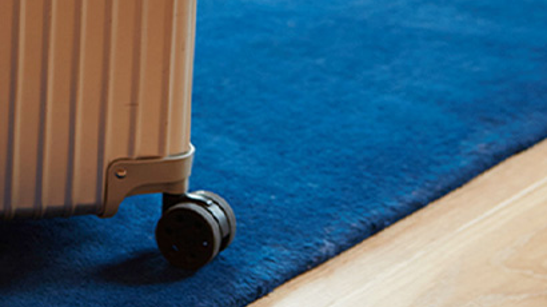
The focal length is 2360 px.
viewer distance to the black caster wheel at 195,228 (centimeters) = 180.6
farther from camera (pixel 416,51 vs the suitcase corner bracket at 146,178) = pixel 416,51
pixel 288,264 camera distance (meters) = 1.831
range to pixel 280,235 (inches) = 73.6
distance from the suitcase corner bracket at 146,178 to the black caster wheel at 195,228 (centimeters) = 5.7
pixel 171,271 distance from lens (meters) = 1.821
